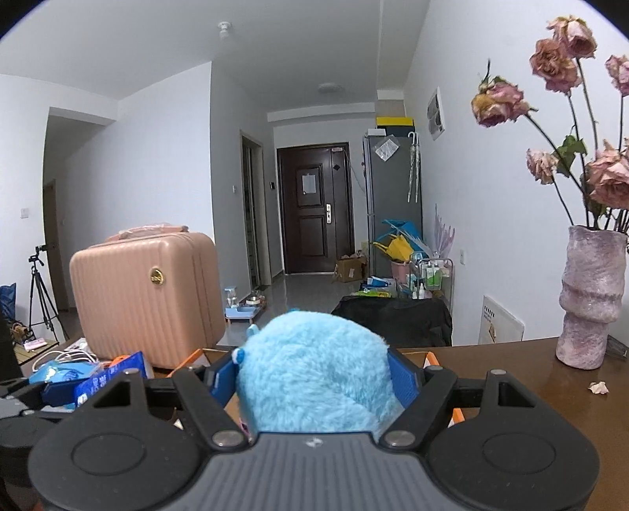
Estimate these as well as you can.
Prompt: which of pixel 451,293 and the fluffy light-blue plush toy seen at 315,377 does the camera see from farther away
Tell me briefly.
Response: Probably pixel 451,293.

Prompt: How far from the camera would you say pixel 461,227 is in m? Tell me briefly.
Response: 1.60 m from the camera.

Prompt: Given 4 m, is pixel 97,214 nearer the camera than that? Answer yes or no.
Response: Yes

Prompt: Give me the depth of pixel 548,252. Report lengths in m. Tell me briefly.
Response: Depth: 0.73 m.

Prompt: How far does pixel 97,214 sit from the fluffy light-blue plush toy seen at 315,377 in m? Tell me briefly.
Response: My estimate is 3.81 m.

